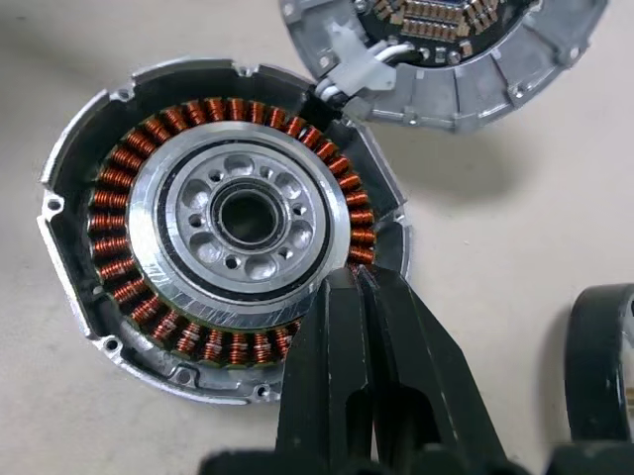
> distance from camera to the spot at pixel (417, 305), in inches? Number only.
3.0
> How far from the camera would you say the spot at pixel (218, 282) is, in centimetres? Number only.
10.4
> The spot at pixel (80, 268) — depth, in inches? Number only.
3.7
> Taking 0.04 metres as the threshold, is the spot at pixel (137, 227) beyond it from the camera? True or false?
True.
